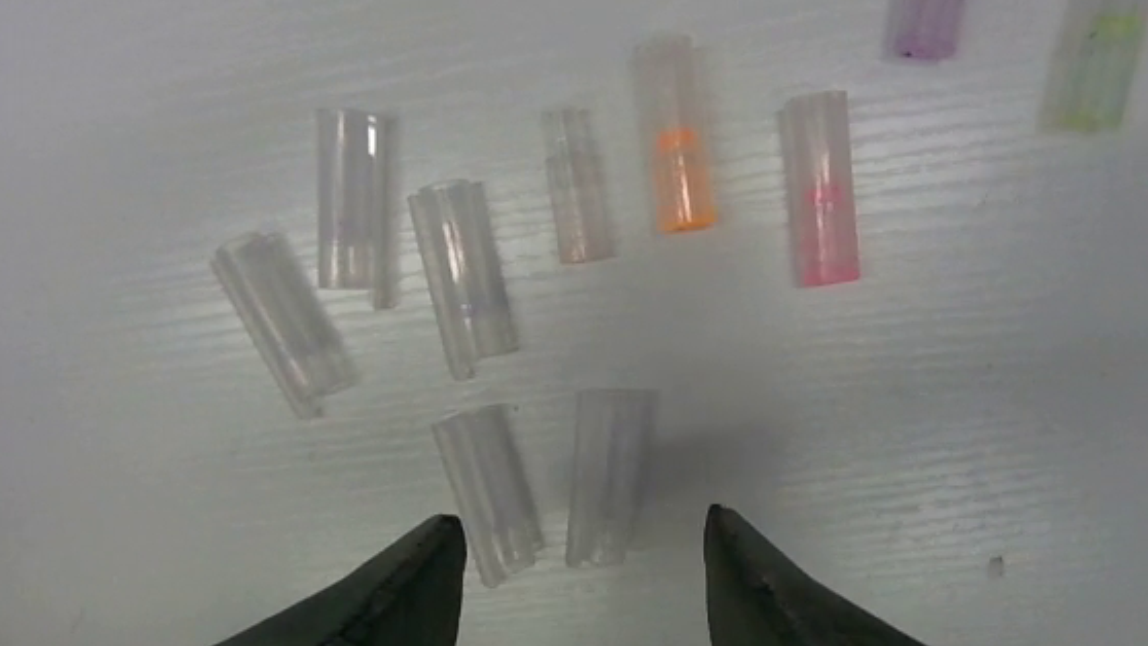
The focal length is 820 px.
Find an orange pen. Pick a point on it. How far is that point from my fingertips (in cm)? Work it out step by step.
Where the fingertips would meet: at (582, 530), depth ~ 14.9 cm
Orange pen: at (669, 89), depth ~ 17.4 cm
Forward = object depth - fingertip depth = 17.4 - 14.9 = 2.5 cm
Right of the fingertips ~ 1.8 cm
Down from the fingertips ~ -9.1 cm
Total distance = sqrt(forward**2 + right**2 + down**2) = sqrt(2.5**2 + 1.8**2 + (-9.1)**2) = 9.6 cm
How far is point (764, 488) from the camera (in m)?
0.189
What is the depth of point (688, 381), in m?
0.186
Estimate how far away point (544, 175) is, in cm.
18.1
